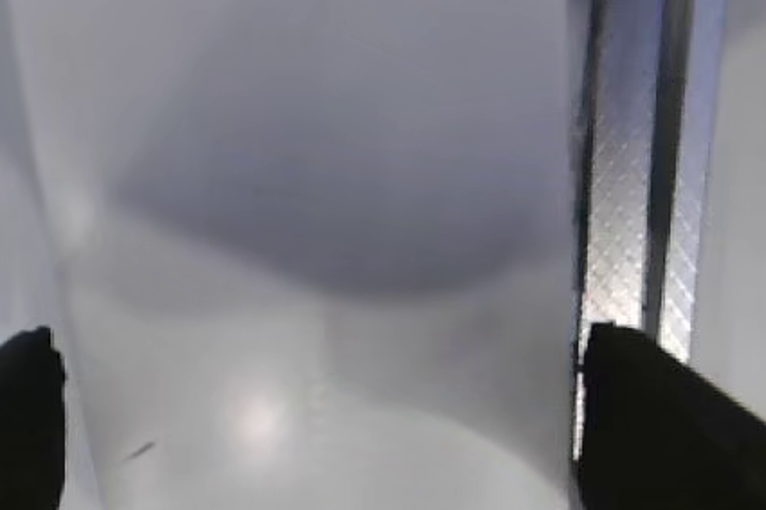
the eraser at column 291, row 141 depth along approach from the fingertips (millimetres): 27
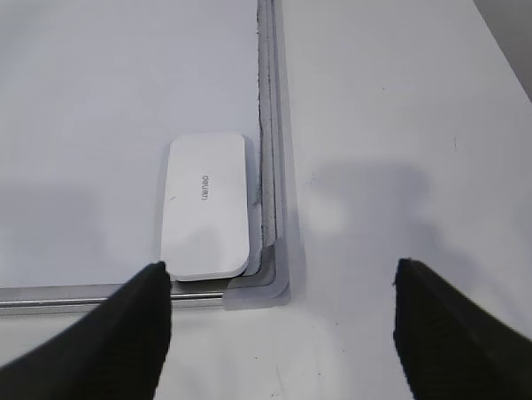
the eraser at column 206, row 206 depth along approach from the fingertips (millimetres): 196
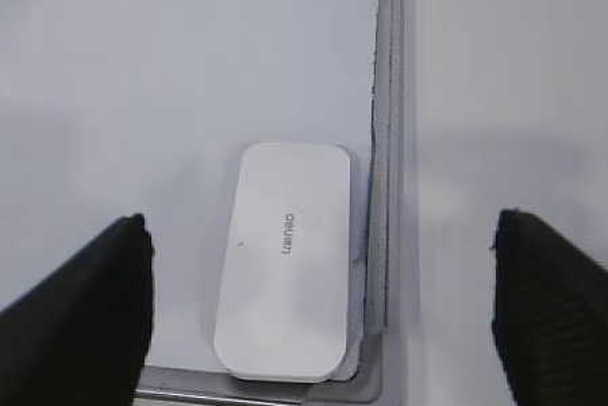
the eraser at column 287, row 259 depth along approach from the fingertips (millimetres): 187
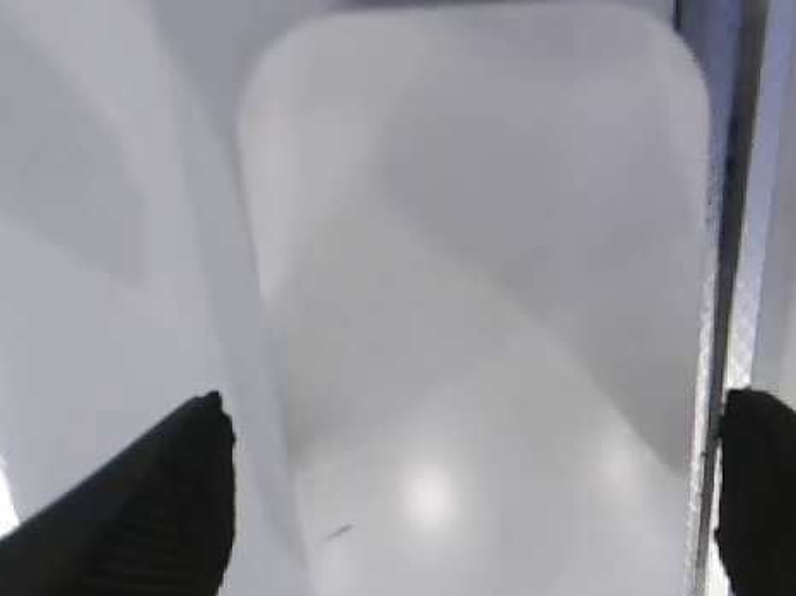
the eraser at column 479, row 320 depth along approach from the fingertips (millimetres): 14
